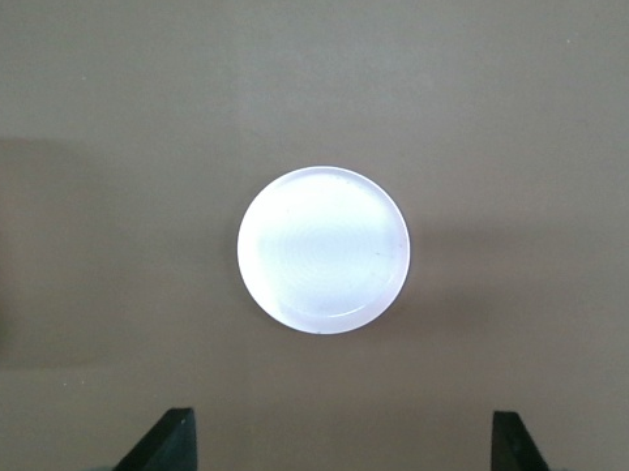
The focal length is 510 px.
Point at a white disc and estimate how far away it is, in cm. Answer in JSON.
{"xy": [322, 236], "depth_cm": 55.6}
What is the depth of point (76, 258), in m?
0.553
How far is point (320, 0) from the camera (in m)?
0.513
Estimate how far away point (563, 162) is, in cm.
55.2
